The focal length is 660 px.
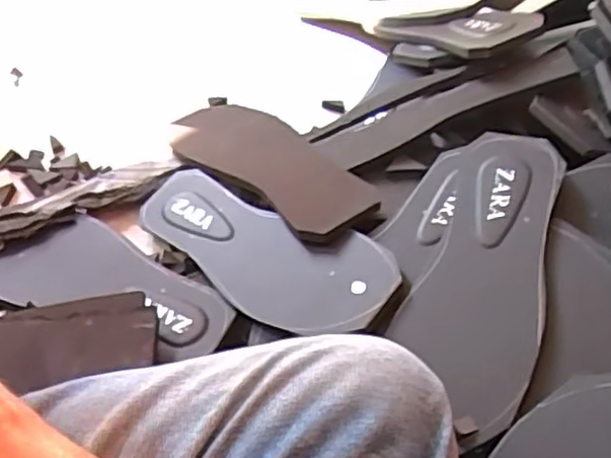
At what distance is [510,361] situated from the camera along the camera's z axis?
44.4 centimetres

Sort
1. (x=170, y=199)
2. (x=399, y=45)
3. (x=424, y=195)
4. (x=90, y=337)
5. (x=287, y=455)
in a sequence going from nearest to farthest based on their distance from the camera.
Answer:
(x=287, y=455), (x=90, y=337), (x=424, y=195), (x=170, y=199), (x=399, y=45)

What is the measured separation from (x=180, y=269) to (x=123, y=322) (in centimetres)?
8.7

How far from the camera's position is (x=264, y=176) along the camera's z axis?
596 millimetres

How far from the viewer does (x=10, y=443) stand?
21.3cm

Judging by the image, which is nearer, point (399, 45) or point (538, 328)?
point (538, 328)

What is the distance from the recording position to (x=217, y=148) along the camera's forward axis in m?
0.65

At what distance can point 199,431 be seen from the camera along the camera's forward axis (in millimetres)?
332

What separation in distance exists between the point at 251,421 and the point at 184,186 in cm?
32.5

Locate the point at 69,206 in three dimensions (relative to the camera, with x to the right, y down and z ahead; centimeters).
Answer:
(-21.5, -2.1, 59.7)

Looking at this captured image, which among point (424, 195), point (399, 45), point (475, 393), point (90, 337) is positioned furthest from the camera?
point (399, 45)

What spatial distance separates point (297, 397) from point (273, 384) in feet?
0.05

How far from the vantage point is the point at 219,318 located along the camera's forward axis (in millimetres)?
515

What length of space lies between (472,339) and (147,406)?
0.760ft

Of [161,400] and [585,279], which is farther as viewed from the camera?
[585,279]

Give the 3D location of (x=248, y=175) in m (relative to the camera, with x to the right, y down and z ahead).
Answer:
(-0.051, -0.048, 0.596)

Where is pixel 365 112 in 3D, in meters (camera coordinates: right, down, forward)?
(0.056, -0.109, 0.626)

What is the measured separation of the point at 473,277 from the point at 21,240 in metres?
0.39

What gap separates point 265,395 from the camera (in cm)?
33.6

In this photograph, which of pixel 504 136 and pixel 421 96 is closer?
pixel 504 136

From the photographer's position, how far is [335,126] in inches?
24.93

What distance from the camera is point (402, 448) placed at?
32.9 centimetres

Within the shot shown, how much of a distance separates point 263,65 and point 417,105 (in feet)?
1.59
